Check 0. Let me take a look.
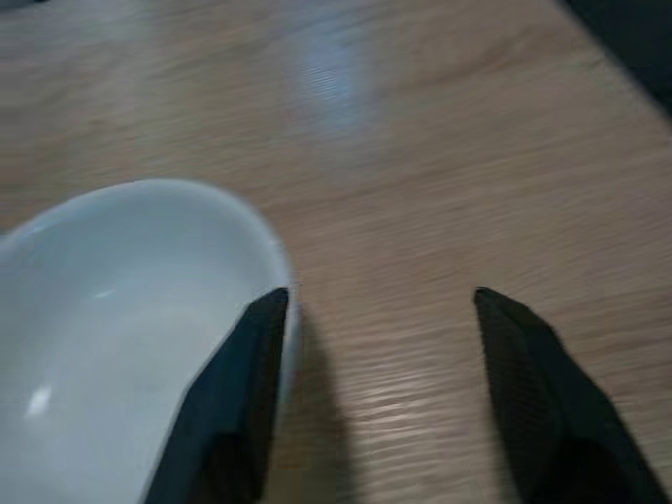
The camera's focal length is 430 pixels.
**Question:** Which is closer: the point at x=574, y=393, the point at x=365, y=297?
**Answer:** The point at x=574, y=393.

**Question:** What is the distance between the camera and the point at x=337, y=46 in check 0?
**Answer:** 28.3 centimeters.

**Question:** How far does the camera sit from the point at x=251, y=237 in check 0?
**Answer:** 12.9 centimeters.

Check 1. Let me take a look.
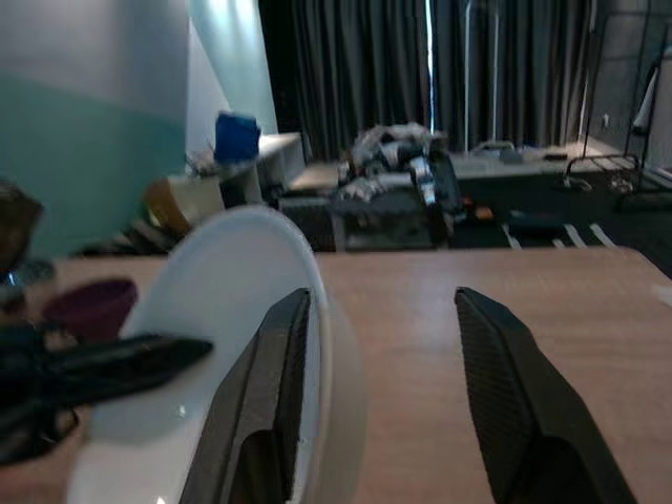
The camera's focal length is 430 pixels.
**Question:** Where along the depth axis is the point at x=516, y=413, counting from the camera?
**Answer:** 7.2 centimeters.

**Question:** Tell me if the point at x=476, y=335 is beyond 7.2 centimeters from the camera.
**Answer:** Yes.

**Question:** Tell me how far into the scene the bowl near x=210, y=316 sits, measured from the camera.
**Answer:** 22.2 centimeters.

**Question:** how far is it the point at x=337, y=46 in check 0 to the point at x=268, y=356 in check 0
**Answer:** 25.5 centimeters.

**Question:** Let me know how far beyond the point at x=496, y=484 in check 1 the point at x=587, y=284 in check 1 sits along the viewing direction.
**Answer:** 39.2 centimeters.

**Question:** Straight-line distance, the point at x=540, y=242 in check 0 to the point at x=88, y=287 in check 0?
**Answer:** 17.1 centimeters.

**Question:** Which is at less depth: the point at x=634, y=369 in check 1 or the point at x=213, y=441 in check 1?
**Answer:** The point at x=213, y=441 in check 1.

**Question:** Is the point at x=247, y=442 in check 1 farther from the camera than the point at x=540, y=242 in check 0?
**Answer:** No.

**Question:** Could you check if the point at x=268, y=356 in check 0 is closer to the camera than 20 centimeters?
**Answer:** Yes.

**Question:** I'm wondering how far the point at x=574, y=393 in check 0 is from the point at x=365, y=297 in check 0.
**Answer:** 9.9 centimeters.

